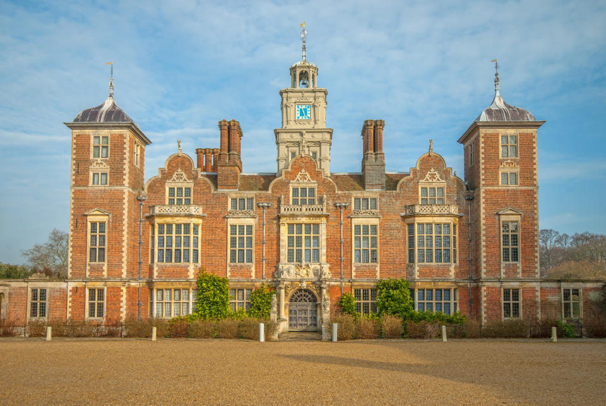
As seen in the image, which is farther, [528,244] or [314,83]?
[314,83]

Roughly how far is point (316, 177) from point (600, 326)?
16509mm

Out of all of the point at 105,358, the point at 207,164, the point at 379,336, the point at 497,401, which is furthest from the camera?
the point at 207,164

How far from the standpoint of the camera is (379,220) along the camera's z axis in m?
32.0

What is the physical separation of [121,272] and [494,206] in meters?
20.0

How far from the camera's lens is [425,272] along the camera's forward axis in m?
31.1

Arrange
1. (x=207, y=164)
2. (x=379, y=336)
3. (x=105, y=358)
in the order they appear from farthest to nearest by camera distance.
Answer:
(x=207, y=164) > (x=379, y=336) > (x=105, y=358)

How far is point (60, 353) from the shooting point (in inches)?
829

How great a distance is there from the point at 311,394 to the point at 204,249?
1937cm

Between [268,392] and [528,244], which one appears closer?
[268,392]

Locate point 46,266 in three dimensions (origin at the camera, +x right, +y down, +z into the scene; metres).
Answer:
(-25.23, 6.27, 57.78)

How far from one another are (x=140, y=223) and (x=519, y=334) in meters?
20.4

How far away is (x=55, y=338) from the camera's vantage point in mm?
28250

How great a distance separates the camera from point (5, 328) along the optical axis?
2961cm

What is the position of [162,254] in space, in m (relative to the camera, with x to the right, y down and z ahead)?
(-7.55, 2.75, 31.59)

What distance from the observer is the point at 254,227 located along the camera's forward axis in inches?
1262

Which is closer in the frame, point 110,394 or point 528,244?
point 110,394

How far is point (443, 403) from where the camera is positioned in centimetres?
1257

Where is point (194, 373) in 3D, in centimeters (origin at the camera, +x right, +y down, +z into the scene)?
(-303, 474, 1633)

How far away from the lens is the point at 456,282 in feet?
102

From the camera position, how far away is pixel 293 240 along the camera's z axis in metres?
31.8

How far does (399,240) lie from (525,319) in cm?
747

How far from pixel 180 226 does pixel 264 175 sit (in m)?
5.70
